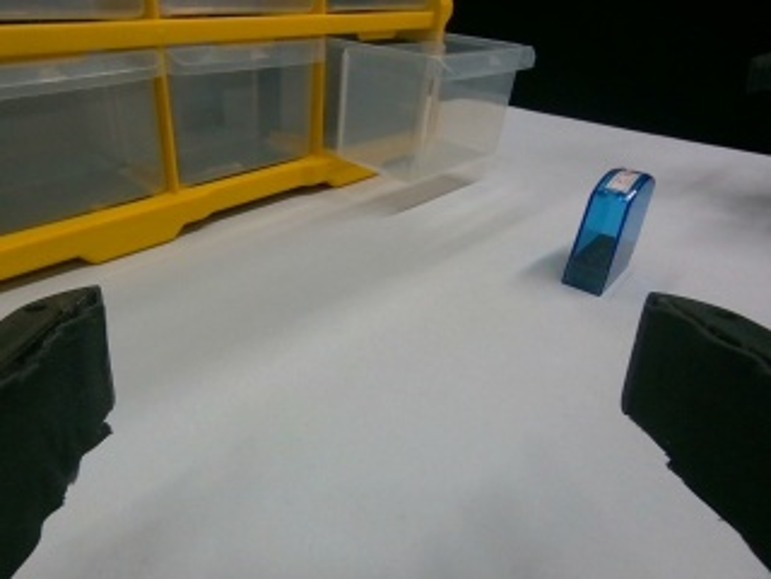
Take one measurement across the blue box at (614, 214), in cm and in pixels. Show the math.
Real span ~ 6.5 cm
Edges: (587, 290), (631, 169)
Apparent span = sqrt((631 - 587)**2 + (290 - 169)**2) = 129 px
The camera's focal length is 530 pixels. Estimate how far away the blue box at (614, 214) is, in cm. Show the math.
Depth = focal length * real span / apparent span = 530 * 6.5 / 129 = 26.7 cm
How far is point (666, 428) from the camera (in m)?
0.082
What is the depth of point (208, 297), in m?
0.268
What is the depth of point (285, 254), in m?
0.312
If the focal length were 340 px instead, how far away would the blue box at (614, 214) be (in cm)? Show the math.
Depth = focal length * real span / apparent span = 340 * 6.5 / 129 = 17.1 cm
